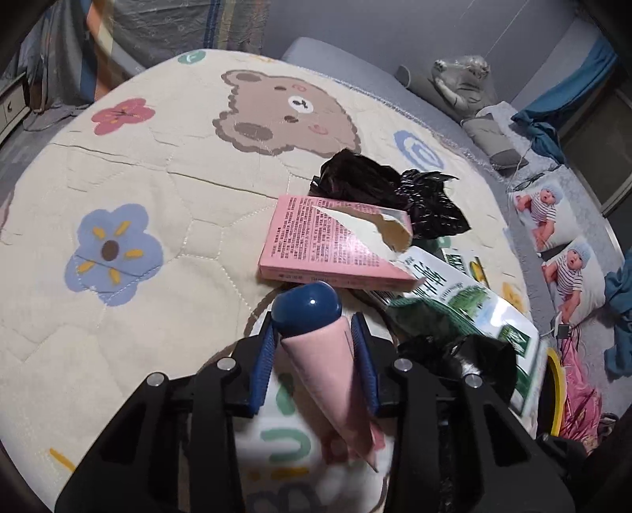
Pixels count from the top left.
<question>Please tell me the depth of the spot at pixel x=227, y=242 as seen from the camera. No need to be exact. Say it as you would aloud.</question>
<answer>fifteen centimetres</answer>
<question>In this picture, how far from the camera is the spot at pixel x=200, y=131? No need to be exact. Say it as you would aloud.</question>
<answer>nineteen centimetres</answer>
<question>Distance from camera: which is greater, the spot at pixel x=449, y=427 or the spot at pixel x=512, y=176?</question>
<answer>the spot at pixel x=512, y=176</answer>
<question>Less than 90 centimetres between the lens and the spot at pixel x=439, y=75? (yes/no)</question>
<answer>no</answer>
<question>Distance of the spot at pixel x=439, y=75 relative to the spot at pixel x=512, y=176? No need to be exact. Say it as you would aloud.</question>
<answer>eighty-eight centimetres</answer>
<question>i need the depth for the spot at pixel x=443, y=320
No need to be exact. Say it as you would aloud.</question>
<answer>thirteen centimetres</answer>
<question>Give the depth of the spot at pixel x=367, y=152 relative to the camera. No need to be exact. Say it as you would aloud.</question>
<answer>twenty-eight centimetres</answer>
